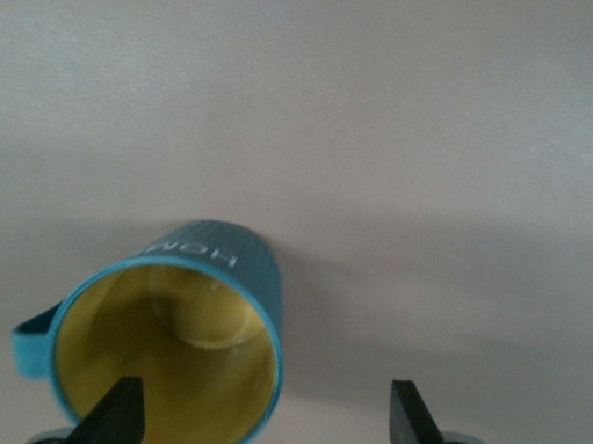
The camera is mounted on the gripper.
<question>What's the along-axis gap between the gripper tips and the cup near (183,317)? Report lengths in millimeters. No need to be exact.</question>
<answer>90</answer>
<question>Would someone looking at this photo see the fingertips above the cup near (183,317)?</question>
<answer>no</answer>
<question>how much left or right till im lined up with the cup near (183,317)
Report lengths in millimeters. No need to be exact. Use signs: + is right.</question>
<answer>-54</answer>
